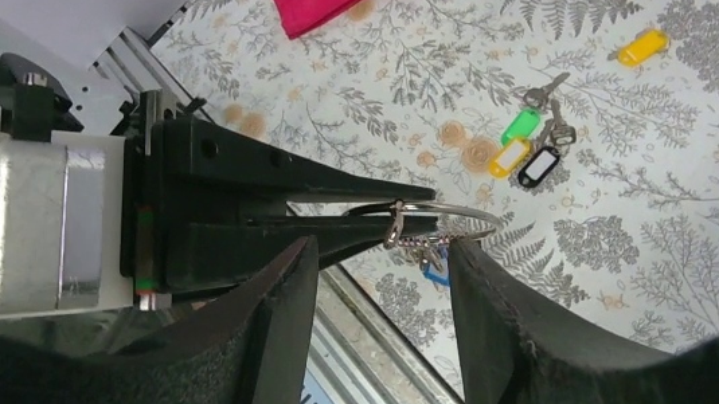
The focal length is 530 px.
Q: If a tag for the gripper must sit beside it facing the yellow-tagged key at [511, 155], should it go on the gripper's left or right side?
A: right
Q: To extend this photo's scene beyond the gripper, continuing away from the yellow-tagged key at [511, 155], should I add canvas on the left or right edge?
A: left
